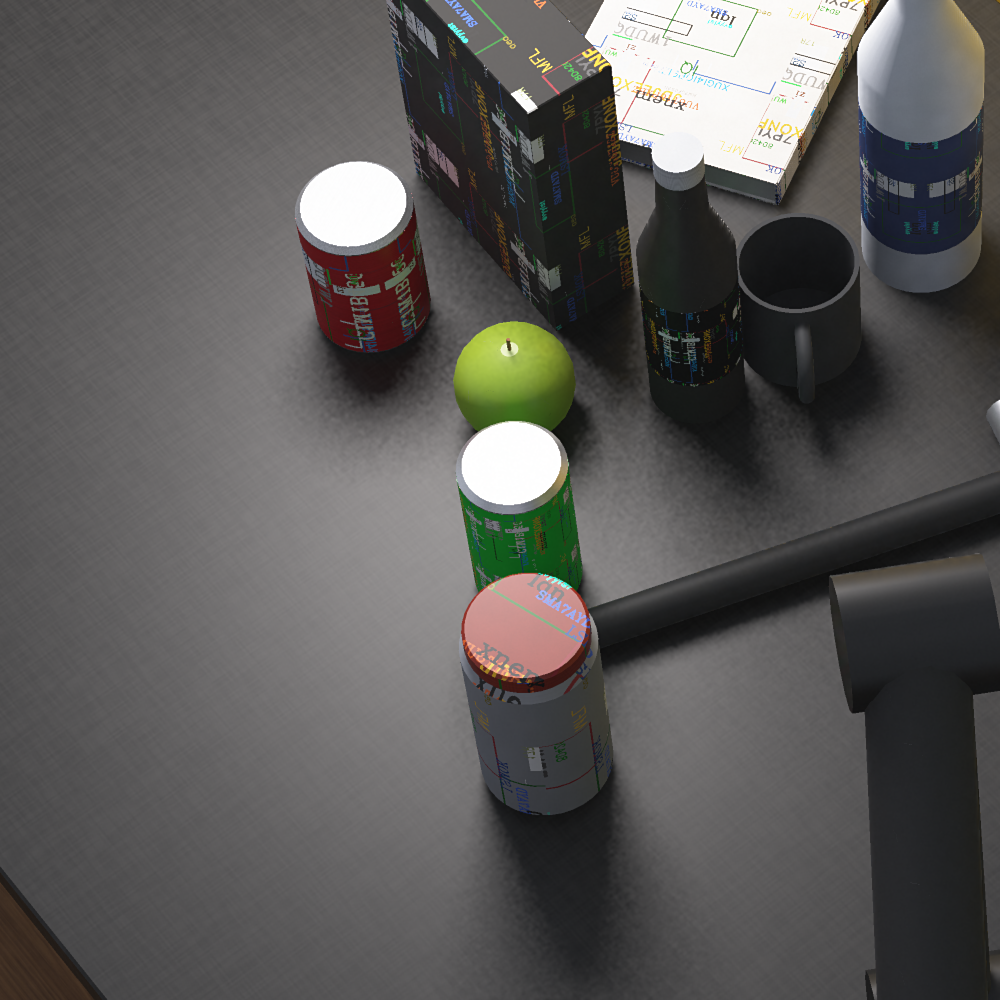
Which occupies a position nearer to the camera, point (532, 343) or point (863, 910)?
point (863, 910)

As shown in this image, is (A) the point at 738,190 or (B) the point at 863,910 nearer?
(B) the point at 863,910

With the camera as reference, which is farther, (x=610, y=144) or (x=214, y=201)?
(x=214, y=201)

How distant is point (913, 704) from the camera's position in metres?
1.757

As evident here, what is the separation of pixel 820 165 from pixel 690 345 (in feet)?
0.762

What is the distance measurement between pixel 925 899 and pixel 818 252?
758mm

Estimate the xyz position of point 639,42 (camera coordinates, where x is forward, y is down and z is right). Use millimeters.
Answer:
(2554, -302, 92)

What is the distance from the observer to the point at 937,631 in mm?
1758

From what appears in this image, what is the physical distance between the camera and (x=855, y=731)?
2.272 meters

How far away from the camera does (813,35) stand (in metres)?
2.543

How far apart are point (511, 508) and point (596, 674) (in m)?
0.123

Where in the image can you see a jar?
(536, 693)

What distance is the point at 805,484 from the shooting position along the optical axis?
93.42 inches

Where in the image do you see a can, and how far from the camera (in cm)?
(363, 256), 237.2 cm

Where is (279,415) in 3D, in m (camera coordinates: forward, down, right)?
(2.439, -0.053, -0.139)

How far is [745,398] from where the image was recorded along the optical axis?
2.413 metres

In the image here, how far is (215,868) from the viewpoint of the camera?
2.261 m

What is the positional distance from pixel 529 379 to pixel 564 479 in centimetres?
12.7

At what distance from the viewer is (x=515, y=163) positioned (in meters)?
2.345
